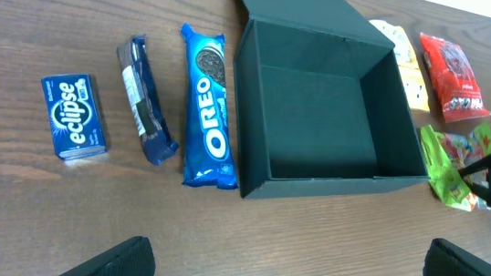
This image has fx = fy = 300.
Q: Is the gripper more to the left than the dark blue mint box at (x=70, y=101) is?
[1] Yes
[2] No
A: 2
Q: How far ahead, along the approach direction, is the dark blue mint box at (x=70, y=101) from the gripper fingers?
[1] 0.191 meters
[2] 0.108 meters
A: 1
